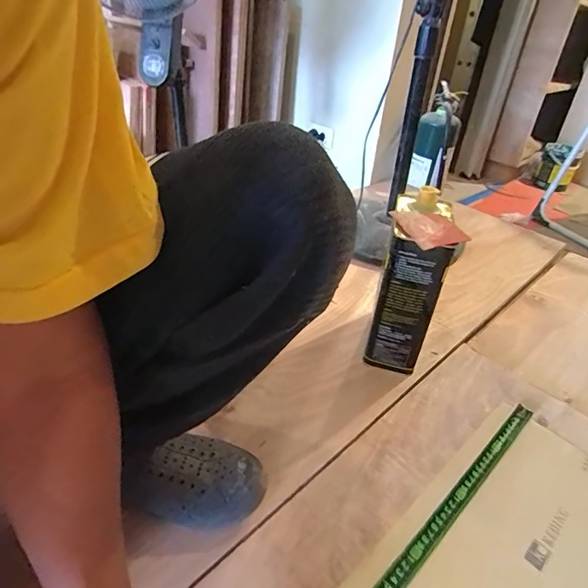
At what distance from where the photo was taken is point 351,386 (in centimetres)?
66.9

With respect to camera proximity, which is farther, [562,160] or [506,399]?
[562,160]

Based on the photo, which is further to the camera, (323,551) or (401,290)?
(401,290)

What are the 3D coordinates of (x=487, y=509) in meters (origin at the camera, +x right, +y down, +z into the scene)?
(0.237, 0.264, 0.508)

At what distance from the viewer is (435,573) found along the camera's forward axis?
17.53 inches

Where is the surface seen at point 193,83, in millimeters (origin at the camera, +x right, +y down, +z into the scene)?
(-324, -682, 1346)

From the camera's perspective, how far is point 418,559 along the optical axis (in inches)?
17.73

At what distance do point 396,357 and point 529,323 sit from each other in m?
0.379

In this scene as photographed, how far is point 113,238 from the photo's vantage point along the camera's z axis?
0.746 feet

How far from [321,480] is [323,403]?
0.436ft

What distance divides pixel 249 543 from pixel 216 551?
0.035m

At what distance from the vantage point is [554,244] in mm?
1091

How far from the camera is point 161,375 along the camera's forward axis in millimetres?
310

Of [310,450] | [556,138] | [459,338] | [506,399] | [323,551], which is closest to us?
[323,551]

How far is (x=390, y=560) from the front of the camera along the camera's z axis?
1.473ft

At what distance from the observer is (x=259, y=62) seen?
4.562 ft

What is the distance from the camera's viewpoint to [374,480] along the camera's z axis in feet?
1.744

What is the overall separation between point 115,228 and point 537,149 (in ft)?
7.534

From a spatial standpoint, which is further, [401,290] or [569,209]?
[569,209]

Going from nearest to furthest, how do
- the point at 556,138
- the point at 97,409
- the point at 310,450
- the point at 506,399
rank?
the point at 97,409
the point at 310,450
the point at 506,399
the point at 556,138

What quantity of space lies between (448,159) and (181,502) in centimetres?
125.7

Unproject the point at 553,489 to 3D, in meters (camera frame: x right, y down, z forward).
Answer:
(0.334, 0.252, 0.530)

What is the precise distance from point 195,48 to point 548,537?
1437 millimetres
